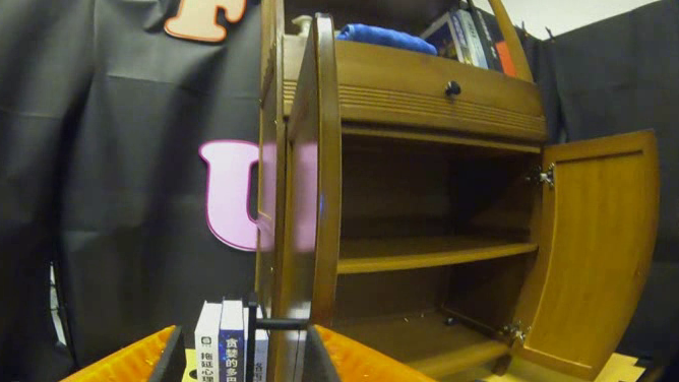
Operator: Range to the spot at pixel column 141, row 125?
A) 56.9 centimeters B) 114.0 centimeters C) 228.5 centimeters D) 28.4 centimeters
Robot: A)
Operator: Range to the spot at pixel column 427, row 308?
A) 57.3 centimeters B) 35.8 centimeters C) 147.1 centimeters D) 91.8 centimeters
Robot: D)
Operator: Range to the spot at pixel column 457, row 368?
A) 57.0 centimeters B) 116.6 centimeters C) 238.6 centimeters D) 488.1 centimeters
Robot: A)
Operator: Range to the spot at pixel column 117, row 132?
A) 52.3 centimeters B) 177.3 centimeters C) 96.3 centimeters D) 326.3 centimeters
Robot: A)
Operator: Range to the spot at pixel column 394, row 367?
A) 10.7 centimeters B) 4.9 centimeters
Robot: A)
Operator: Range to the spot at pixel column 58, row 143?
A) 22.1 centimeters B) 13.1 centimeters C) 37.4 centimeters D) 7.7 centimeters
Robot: C)
